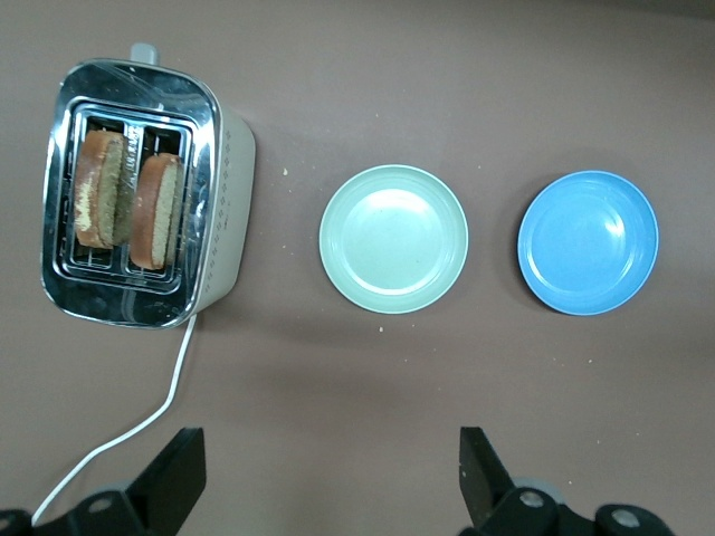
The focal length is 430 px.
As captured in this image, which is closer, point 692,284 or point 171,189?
point 171,189

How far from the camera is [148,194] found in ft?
1.19

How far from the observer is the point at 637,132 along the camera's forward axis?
0.60 m

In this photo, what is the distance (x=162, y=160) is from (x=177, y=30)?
0.29 m

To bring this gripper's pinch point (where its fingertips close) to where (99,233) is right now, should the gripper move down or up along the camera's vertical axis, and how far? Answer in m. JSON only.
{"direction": "up", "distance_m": 0.096}

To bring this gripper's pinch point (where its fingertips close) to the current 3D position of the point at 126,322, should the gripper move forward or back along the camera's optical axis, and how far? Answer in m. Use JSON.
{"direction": "forward", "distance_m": 0.255}

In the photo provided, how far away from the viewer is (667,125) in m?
0.60

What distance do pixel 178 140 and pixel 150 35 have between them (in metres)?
0.22

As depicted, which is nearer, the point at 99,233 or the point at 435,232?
the point at 99,233

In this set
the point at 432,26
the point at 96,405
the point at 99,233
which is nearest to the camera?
the point at 99,233

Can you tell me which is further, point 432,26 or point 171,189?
point 432,26

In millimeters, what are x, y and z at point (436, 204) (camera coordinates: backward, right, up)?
(-582, 101, 91)

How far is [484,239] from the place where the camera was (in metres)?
0.61

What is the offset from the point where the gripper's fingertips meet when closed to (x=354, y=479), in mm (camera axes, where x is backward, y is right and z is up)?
(-479, 1, -247)

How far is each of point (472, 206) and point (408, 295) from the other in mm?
153

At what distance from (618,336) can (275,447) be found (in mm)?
529

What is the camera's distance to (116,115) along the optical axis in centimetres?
39.3

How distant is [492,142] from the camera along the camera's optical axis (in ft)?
1.94

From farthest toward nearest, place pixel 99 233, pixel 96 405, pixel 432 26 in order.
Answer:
pixel 96 405 > pixel 432 26 > pixel 99 233

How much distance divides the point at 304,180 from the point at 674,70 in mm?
529

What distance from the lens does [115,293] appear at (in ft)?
1.36

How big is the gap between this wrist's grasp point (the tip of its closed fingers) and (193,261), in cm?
30.5

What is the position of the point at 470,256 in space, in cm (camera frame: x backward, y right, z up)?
(-60.9, 15.4, 2.3)

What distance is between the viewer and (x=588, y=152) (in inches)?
23.55

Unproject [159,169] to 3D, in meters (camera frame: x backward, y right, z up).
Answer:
(-0.368, -0.172, 0.088)

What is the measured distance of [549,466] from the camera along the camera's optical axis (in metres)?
0.65

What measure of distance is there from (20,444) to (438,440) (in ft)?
1.98
